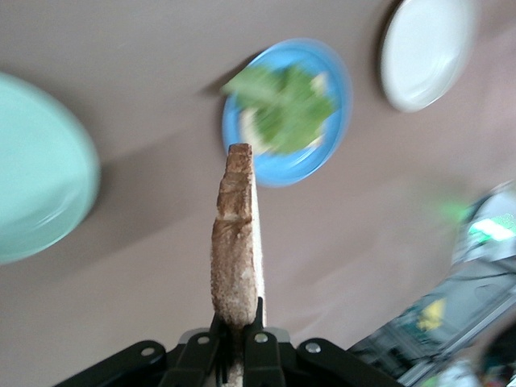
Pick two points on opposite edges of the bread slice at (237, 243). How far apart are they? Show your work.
True size ≈ 9.0 cm
Edges: (237, 144), (237, 329)
Size in pixels = 329 - 144 = 185 px
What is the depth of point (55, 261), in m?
0.395
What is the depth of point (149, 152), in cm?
39.5
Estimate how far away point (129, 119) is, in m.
0.369
